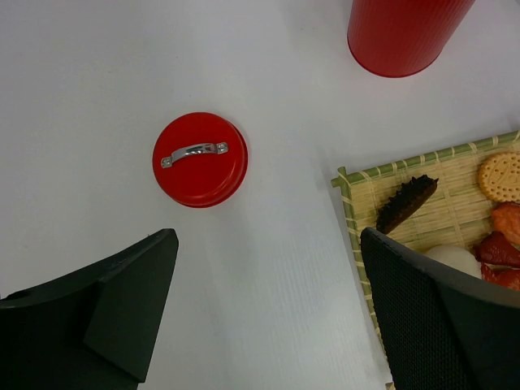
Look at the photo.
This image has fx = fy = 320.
In this image, the red lid sits on the gripper's left.
To be level with the red lid, the gripper must still advance 6 inches.
